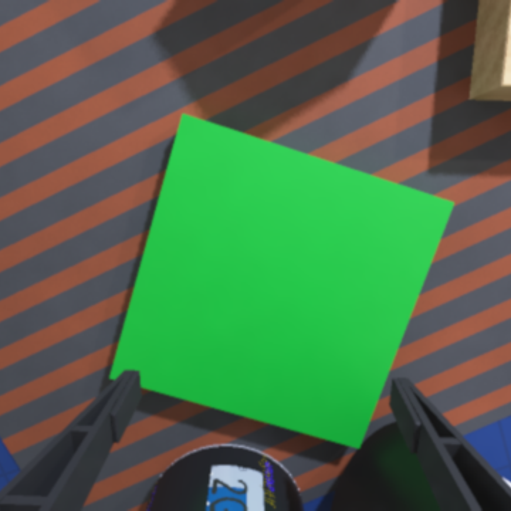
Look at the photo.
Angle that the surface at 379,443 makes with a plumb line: 0 degrees
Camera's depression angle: 81 degrees
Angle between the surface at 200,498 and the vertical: 0 degrees
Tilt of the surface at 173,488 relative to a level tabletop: 90 degrees
